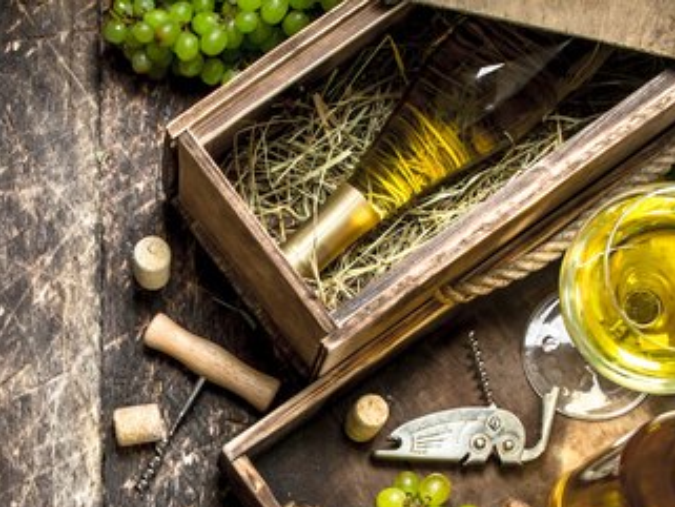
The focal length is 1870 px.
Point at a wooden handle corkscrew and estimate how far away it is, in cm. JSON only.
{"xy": [211, 362], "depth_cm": 127.8}
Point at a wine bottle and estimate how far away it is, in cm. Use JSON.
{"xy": [444, 125], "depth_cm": 123.9}
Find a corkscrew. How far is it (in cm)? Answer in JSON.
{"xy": [469, 430], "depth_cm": 124.8}
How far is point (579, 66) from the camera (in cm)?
122.8
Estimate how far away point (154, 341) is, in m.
1.281
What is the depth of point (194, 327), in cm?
130.2
